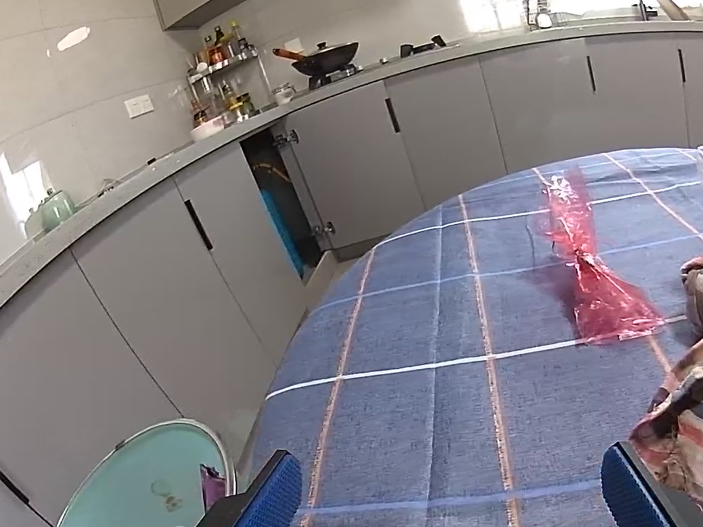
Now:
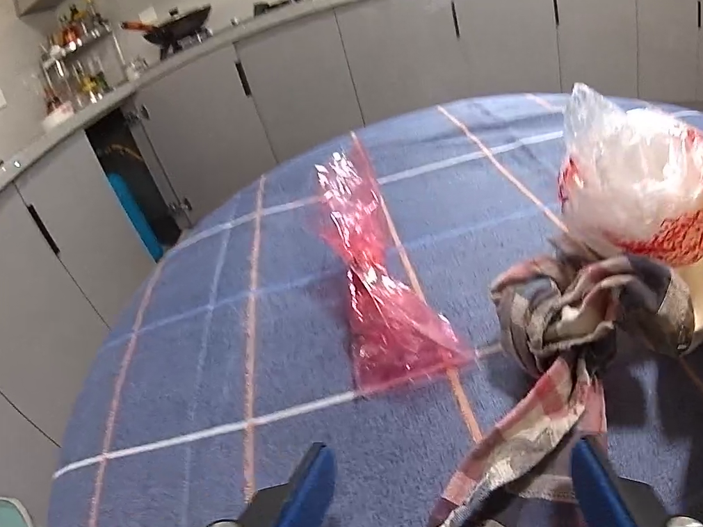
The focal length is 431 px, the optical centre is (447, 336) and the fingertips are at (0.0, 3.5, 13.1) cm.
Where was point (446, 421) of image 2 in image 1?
[646, 360]
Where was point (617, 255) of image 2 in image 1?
out of view
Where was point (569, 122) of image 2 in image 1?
[700, 170]
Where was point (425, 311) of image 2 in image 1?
[629, 289]
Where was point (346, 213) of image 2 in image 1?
[568, 217]
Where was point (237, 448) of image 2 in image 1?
[481, 372]
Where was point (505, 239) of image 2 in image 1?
[673, 254]
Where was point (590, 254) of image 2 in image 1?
out of view
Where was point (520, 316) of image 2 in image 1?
[702, 286]
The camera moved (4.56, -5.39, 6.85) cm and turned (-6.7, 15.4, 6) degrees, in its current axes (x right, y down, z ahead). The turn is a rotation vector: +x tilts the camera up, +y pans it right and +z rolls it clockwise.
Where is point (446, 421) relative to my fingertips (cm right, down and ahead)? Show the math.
In image 1: (646, 360)
Lens distortion: significant, but it mostly cancels in the depth
Without the rotation = (646, 360) rotated by (6.7, -15.4, -6) degrees = (517, 296)
Shift in y = 296 − 421 = -125 px
Pixels from centre = 296 − 336 = -40 px
Depth = (focal length × move down − pixels from centre × move ahead) ÷ shift = (431 × (-5.39) − (-40) × 6.85) ÷ (-125) = (-2323.09 − (-274)) ÷ (-125) = -2049.09 ÷ (-125) = 16.4 cm
Right of the camera = (x − centre x) × depth ÷ focal length = (446 − 447) × 16.4 ÷ 431 = 0.0 cm
Down from the camera = (y − centre y) × depth ÷ focal length = (421 − 336) × 16.4 ÷ 431 = 3.2 cm
From the fingertips = (right, down, depth) − fingertips = (0.0, 3.2, 16.4) − (0.0, 3.5, 13.1) = (0.0, -0.3, 3.3) cm
Between the fingers? no
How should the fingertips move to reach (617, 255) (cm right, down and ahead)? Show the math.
In image 1: out of view, so can't triangulate
Depth ≈ 13.8 cm
Right of the camera ≈ 5.9 cm
Down from the camera ≈ -2.8 cm
From the fingertips = (right, down, depth) − fingertips = (5.9, -2.8, 13.8) − (0.0, 3.5, 13.1) = (5.9, -6.3, 0.7) cm
Between the fingers? no
